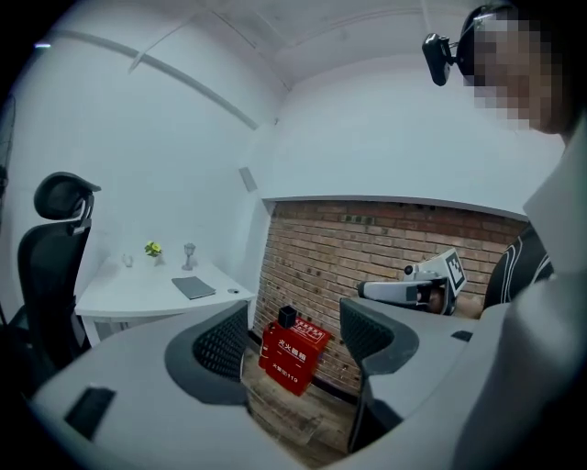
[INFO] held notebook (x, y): Not visible.
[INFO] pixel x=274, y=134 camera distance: 1220 millimetres.
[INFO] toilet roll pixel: Not in frame.
